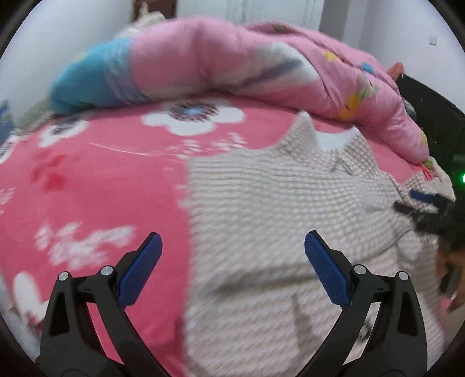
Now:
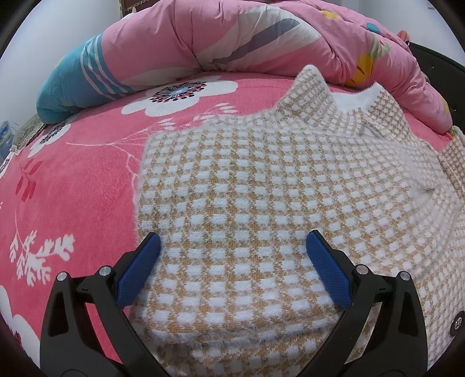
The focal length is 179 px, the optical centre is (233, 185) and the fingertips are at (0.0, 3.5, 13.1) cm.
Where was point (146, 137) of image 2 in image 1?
[177, 154]
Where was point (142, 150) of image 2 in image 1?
[179, 167]
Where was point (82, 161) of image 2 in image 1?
[120, 166]
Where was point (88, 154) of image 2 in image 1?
[124, 160]
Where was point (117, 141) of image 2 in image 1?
[150, 154]
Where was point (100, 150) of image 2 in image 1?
[135, 159]
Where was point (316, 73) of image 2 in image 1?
[308, 120]
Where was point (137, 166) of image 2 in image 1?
[175, 180]
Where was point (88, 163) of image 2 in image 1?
[126, 169]
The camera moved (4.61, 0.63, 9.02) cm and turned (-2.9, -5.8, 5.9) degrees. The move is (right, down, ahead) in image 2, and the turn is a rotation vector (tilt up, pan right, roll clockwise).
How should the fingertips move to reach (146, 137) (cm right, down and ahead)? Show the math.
Match in image 1: (177, 154)
Lens distortion: too large to triangulate
Depth by eye ≈ 21.1 cm
Right of the camera ≈ -11.5 cm
Down from the camera ≈ -6.3 cm
Offset = (right, down, depth) − fingertips = (-11.5, -6.3, 21.1) − (0.0, 3.5, 13.1) = (-11.5, -9.8, 8.0) cm
Would closing now pinch that exact spot? no
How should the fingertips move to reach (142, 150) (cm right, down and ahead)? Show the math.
Match in image 1: (179, 167)
Lens distortion: too large to triangulate
Depth by eye ≈ 18.9 cm
Right of the camera ≈ -10.7 cm
Down from the camera ≈ -4.1 cm
Offset = (right, down, depth) − fingertips = (-10.7, -4.1, 18.9) − (0.0, 3.5, 13.1) = (-10.7, -7.6, 5.8) cm
Would closing now pinch that exact spot? no
